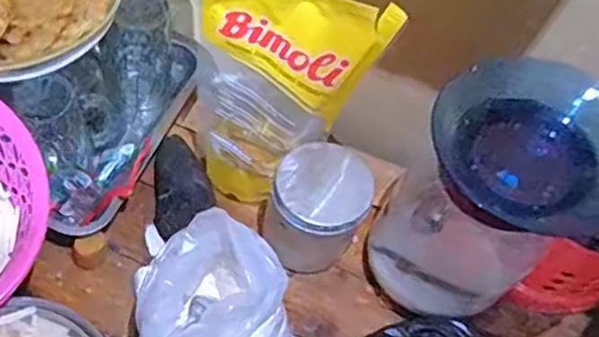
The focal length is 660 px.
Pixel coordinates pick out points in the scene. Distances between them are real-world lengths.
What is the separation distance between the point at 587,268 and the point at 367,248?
190 mm

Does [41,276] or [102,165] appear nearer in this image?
[41,276]

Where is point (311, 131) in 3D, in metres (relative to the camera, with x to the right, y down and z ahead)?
(0.007, -0.032, 0.631)

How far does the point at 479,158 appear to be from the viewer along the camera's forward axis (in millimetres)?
534

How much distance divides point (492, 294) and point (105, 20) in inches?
17.34

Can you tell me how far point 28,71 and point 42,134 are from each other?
0.059 meters

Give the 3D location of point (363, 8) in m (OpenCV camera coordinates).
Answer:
(0.042, -0.116, 0.528)

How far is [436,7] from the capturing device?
2.105 ft

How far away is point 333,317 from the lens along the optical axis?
665mm

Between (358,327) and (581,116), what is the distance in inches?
10.56

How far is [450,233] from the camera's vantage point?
26.45 inches

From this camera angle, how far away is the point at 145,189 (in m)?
0.710

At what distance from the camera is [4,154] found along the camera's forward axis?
0.597 m

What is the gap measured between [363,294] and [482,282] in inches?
4.25

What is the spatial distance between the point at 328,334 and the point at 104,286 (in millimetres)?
227

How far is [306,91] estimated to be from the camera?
0.583 metres

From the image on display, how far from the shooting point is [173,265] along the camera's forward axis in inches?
22.11

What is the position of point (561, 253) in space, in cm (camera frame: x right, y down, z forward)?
(22.2, 7.9, 64.5)

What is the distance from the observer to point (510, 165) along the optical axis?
53.1 cm
